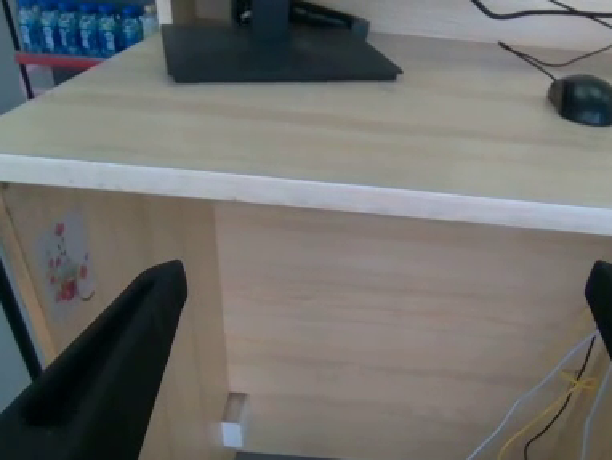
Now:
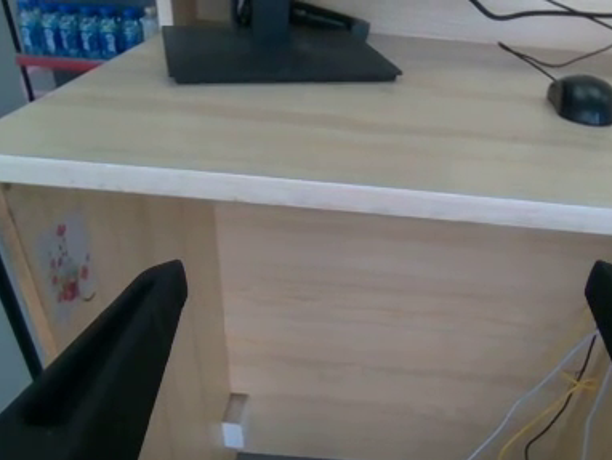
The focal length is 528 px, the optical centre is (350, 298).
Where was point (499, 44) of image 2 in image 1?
[499, 43]
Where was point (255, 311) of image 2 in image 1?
[254, 311]
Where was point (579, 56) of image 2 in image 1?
[580, 56]
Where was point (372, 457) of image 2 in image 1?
[371, 457]
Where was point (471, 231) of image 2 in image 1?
[471, 231]
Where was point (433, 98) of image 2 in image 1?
[433, 98]
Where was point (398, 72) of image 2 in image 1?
[398, 71]
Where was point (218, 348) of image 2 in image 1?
[217, 347]
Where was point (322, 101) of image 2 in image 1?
[322, 101]
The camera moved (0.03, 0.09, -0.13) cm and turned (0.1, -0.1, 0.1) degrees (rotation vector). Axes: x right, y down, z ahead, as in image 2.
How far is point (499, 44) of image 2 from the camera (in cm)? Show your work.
Same point in image 1: (499, 43)
Lens distortion: small
Without the rotation = (499, 43) rotated by (-0.1, 0.1, -0.1) degrees = (499, 44)
Parallax in x = 499 − 499 = 0 px, too small to triangulate
Estimated depth ≈ 71.6 cm
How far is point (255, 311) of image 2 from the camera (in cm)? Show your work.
Same point in image 1: (254, 311)
Lens distortion: small
Without the rotation = (254, 311) rotated by (-0.1, 0.1, -0.1) degrees = (255, 312)
Parallax in y = 312 − 311 = 1 px, too small to triangulate
Estimated depth ≈ 101.8 cm
